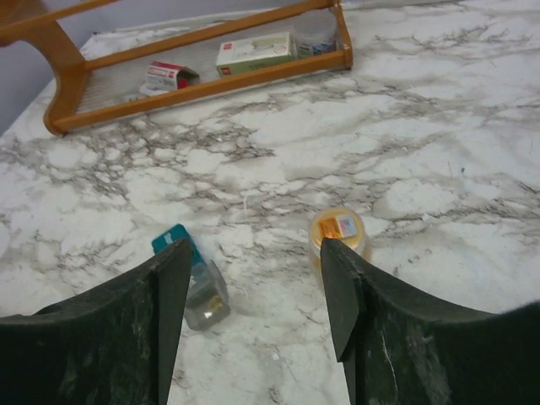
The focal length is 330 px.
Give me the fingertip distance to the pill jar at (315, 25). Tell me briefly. Right now, the pill jar at (315, 25) is 413 millimeters from the gripper tips.
